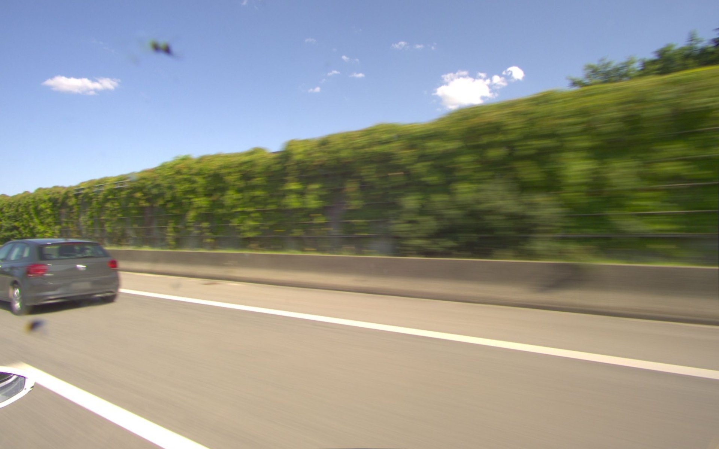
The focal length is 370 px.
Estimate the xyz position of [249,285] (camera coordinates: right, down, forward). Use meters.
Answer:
(-3.27, 1.54, 10.85)

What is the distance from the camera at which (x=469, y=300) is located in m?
7.83

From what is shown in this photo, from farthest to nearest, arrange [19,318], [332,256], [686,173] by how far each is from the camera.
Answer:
[332,256] > [686,173] > [19,318]

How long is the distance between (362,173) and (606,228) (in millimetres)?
6434

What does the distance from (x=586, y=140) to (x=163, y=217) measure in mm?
17387

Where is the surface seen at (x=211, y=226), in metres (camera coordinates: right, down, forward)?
(-6.34, -0.20, 15.67)

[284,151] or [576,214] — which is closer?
[576,214]

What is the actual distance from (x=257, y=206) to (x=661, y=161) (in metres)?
12.0

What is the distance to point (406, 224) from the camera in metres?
10.6

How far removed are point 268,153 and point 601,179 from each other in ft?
34.0

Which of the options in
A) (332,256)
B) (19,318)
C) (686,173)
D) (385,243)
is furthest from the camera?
(385,243)

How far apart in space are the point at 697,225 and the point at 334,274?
8.03m

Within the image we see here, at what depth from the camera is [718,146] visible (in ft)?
23.5

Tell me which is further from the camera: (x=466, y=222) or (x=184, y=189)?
(x=184, y=189)

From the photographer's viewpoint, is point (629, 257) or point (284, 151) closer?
point (629, 257)

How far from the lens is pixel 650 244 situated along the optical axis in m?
7.82

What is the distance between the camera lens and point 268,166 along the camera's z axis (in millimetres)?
13277

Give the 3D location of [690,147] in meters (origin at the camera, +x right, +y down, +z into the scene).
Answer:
(6.64, -1.62, 7.38)

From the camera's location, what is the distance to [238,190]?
14.6 meters

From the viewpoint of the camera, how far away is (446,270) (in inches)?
327

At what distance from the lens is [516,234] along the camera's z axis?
28.8 feet

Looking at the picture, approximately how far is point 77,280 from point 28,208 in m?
26.7

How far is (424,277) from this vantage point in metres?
8.57
